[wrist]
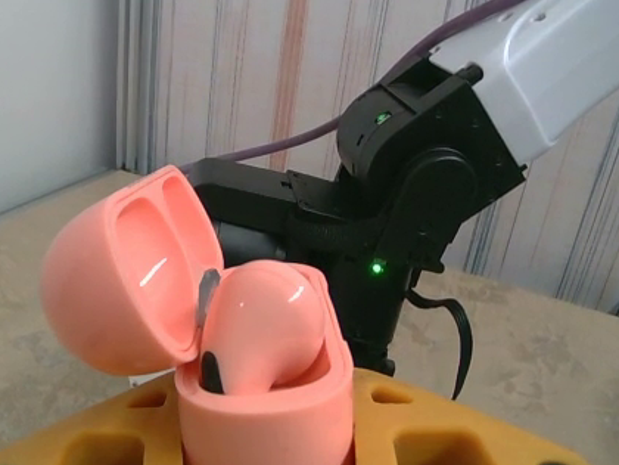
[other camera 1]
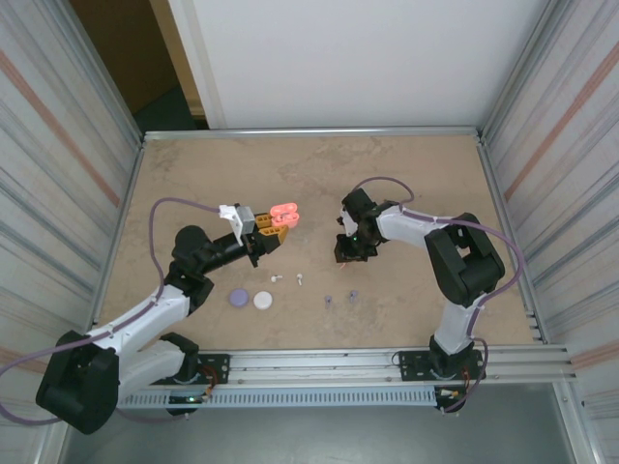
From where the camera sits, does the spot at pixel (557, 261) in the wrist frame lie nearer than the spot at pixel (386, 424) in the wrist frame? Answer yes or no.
no

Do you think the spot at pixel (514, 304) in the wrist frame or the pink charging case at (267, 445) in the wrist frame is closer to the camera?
pink charging case at (267, 445) in the wrist frame

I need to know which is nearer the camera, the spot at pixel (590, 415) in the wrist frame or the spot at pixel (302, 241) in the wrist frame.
spot at pixel (302, 241) in the wrist frame

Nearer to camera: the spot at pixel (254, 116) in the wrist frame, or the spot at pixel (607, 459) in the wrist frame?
spot at pixel (607, 459) in the wrist frame

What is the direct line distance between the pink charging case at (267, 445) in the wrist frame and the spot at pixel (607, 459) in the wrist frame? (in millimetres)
495

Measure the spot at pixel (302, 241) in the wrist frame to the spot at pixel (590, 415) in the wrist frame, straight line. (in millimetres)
374

